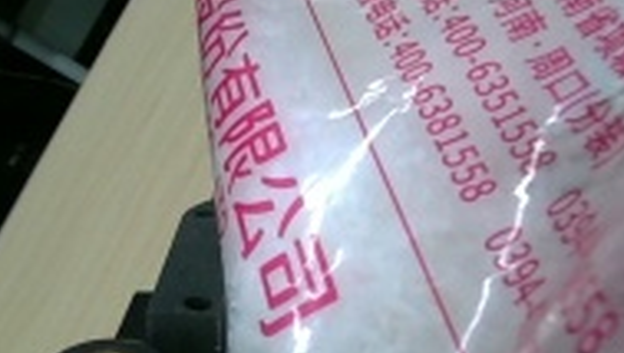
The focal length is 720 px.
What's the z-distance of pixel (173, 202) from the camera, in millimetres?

Roughly 338 millimetres.

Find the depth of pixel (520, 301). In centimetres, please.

Roughly 7.0 centimetres.

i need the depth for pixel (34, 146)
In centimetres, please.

Roughly 178.4 centimetres.

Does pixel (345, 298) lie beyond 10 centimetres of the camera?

No.

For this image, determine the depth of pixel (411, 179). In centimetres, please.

Roughly 8.2 centimetres.

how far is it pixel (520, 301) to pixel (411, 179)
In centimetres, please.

Roughly 1.9 centimetres.

